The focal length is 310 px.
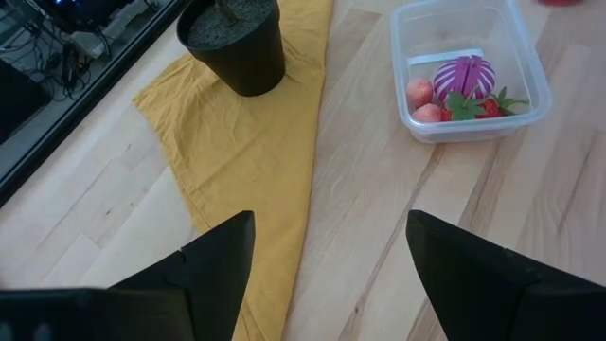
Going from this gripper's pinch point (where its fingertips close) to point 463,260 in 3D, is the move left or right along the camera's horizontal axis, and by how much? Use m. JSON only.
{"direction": "right", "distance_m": 0.028}

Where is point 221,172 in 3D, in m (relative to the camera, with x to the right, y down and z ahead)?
(-0.098, -0.001, 0.358)

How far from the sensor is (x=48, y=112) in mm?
1982

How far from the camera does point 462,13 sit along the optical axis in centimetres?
33.7

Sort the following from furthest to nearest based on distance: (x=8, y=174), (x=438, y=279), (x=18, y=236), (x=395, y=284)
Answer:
(x=8, y=174) > (x=18, y=236) > (x=395, y=284) > (x=438, y=279)

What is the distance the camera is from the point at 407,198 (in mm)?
293

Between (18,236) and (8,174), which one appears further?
(8,174)

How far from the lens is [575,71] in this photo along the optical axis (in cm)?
31.0

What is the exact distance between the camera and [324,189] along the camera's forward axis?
319 mm

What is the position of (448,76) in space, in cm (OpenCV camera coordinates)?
(13.9, -9.5, 29.7)

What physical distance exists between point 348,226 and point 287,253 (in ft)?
0.209

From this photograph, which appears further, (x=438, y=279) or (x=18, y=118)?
(x=18, y=118)

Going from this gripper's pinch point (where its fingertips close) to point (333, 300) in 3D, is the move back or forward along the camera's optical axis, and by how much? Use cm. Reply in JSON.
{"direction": "forward", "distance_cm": 15.8}

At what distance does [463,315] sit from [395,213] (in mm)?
219

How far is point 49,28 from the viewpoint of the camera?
205.7 centimetres

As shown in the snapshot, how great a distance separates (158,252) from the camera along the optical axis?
33.3 cm

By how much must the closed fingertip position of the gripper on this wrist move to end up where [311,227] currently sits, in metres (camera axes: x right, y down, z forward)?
(-0.005, 0.035, 0.194)

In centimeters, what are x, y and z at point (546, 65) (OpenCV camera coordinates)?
(25.5, -11.3, 32.0)

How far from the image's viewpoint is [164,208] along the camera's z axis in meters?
0.357

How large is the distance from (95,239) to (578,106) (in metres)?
0.538

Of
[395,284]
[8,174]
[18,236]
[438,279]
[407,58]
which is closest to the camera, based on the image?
[438,279]

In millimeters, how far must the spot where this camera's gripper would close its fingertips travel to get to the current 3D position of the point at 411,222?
27

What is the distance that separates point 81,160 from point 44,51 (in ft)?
7.956

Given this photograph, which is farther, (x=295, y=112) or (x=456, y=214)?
(x=295, y=112)

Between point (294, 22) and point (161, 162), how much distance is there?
0.269 meters

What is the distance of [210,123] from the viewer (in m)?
0.399

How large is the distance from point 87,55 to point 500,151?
7.950 ft
